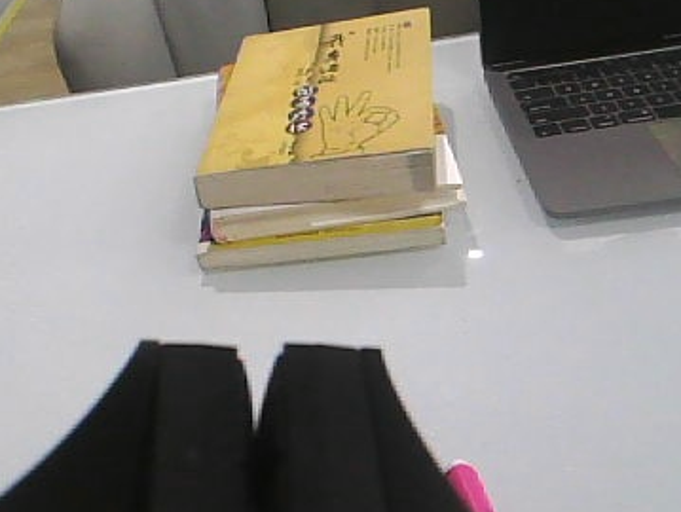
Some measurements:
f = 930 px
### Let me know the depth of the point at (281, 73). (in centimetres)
About 65.9cm.

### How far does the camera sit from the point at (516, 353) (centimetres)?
Its depth is about 49.3cm.

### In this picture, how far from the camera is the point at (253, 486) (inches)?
The depth is 3.5in.

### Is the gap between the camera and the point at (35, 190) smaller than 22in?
no

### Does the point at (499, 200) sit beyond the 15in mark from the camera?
yes

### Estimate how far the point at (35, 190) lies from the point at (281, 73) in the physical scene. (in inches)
It's about 8.4in.

